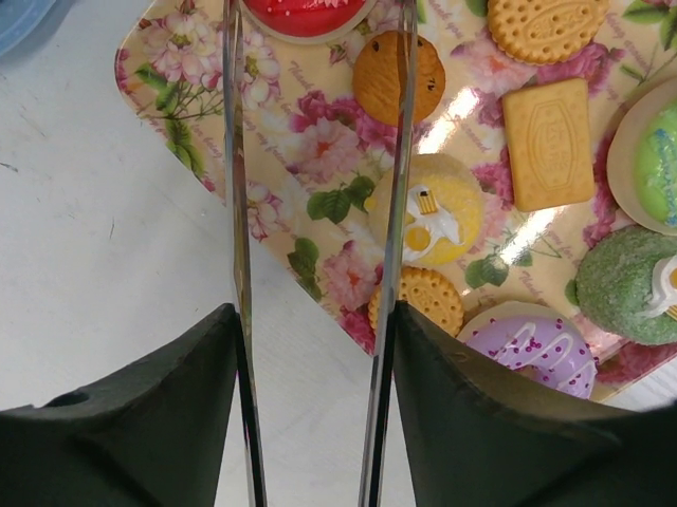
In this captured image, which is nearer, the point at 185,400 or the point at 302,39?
the point at 185,400

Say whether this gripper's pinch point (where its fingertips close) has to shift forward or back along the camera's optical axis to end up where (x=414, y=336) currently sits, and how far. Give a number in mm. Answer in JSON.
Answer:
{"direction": "back", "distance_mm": 33}

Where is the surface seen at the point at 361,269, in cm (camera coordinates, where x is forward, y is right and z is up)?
(24.5, 1.2, -0.9)

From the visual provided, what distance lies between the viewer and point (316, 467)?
284 millimetres

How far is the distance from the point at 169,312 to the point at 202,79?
0.432 ft

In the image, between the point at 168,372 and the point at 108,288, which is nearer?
the point at 168,372

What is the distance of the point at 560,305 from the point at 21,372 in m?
0.327

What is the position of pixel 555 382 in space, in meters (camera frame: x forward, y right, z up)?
(0.219, 0.103, -0.062)

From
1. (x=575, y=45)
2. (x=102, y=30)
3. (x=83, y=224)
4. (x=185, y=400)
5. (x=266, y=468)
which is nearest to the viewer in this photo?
(x=185, y=400)

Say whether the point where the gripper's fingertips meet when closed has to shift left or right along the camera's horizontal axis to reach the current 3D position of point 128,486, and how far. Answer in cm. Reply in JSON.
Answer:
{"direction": "left", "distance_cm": 2.1}

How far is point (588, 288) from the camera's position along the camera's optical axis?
22.7 cm

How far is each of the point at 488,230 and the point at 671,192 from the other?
0.075 meters

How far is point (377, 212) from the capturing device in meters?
0.219

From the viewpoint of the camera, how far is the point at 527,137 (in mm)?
212

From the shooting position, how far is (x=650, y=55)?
0.685 feet

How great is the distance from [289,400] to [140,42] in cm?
21.0

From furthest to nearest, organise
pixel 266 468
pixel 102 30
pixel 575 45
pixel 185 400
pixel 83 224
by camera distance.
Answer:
pixel 266 468 → pixel 83 224 → pixel 102 30 → pixel 575 45 → pixel 185 400

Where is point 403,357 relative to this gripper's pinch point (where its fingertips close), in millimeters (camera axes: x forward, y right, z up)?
(-23, 25, -10)

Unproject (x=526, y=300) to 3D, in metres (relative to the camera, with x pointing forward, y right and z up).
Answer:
(0.240, 0.097, -0.025)

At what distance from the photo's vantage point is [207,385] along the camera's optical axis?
0.332 ft

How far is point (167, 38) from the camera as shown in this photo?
0.223m

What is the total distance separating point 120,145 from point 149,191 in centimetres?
2.9

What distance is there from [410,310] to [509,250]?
0.120 meters

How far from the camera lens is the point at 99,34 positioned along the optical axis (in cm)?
22.8

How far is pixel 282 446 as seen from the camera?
0.283 meters

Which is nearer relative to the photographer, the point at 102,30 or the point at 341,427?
the point at 102,30

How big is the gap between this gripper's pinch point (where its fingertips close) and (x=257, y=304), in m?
0.117
